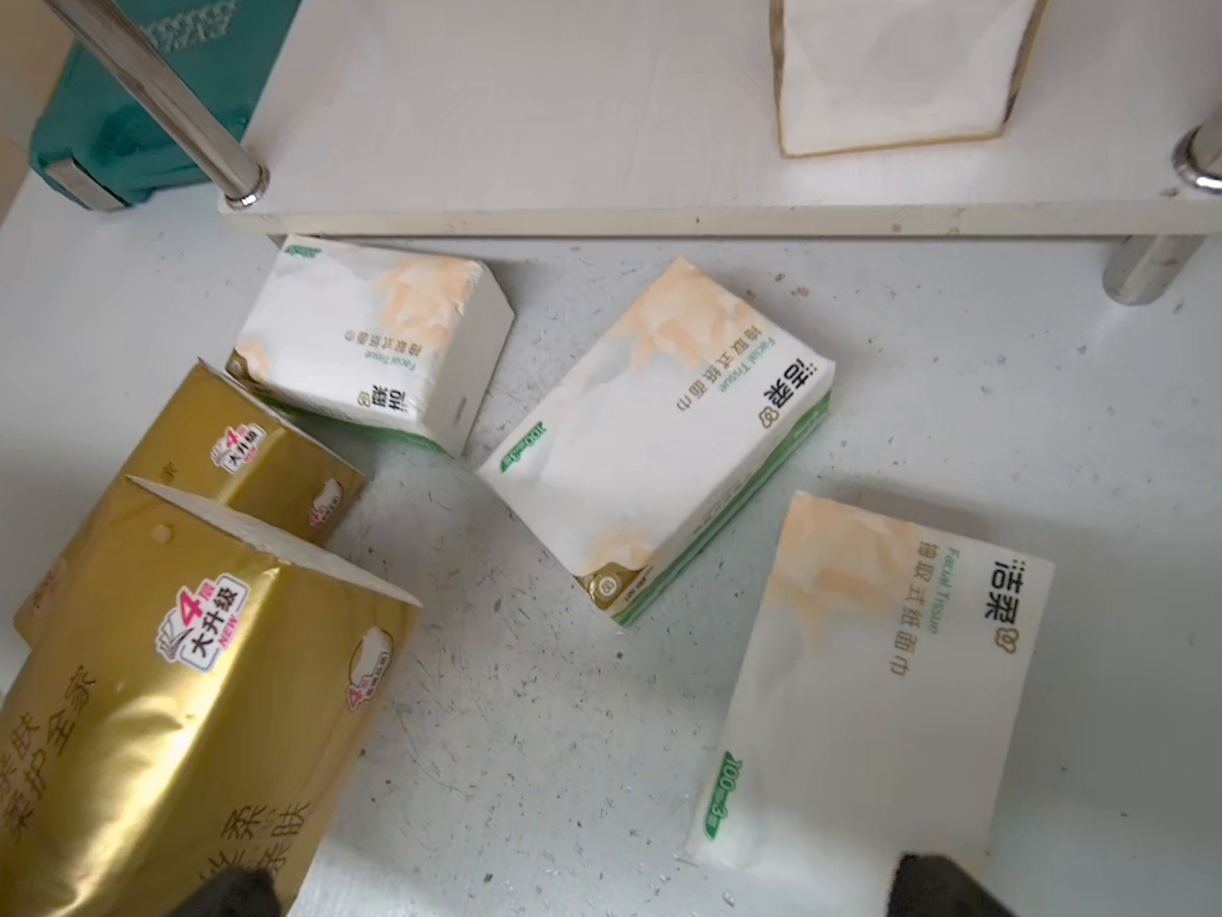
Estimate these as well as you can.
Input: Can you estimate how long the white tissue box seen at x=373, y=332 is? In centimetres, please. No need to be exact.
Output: 14
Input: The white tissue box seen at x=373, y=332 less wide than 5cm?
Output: nope
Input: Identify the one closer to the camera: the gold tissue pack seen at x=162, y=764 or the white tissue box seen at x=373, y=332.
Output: gold tissue pack
